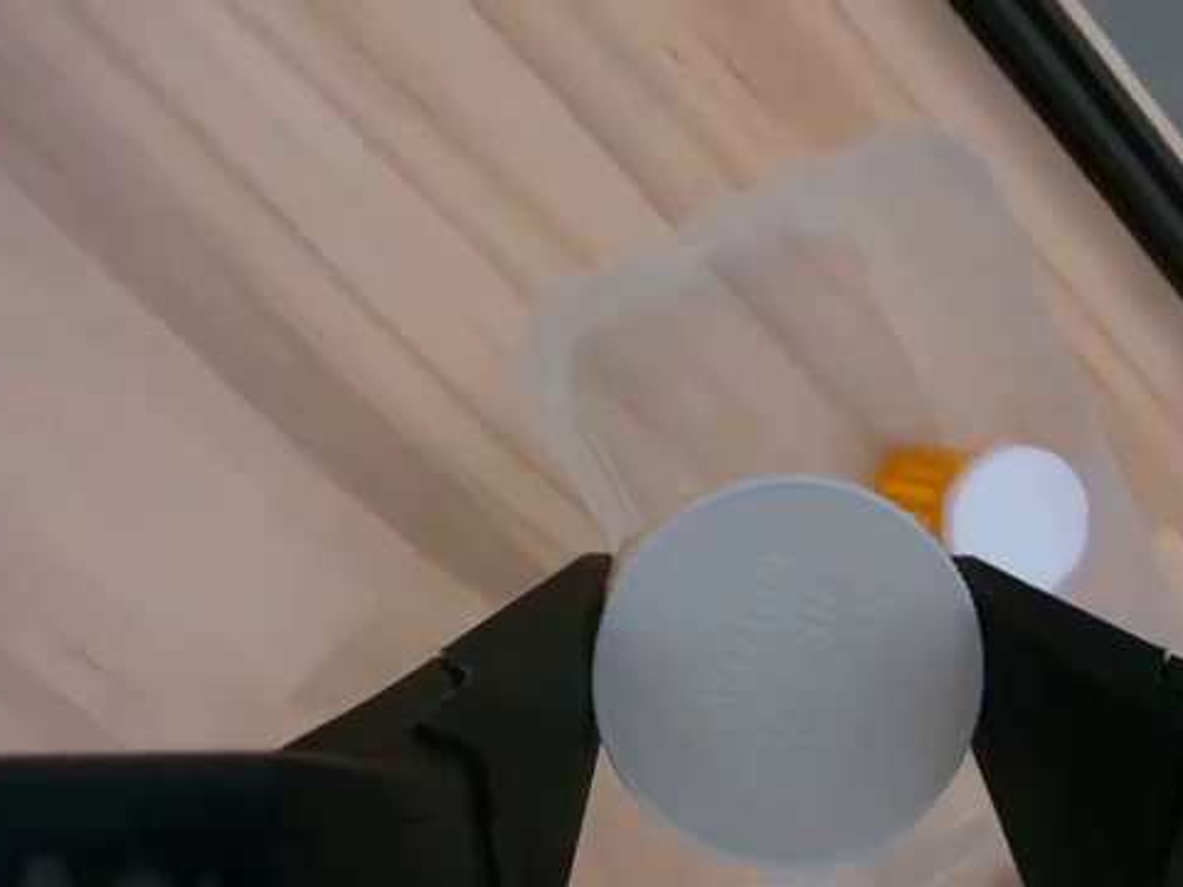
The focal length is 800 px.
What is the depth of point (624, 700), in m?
0.088
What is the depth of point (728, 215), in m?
0.285
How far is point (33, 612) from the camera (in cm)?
25.8
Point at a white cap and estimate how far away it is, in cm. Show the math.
Location: (784, 673)
Endpoints: (596, 648), (980, 696)
Apparent span = sqrt((980 - 596)^2 + (696 - 648)^2) = 387 px
Physical span: about 4.4 cm
Depth = focal length * physical span / apparent span = 800 * 4.4 / 387 = 9.1 cm
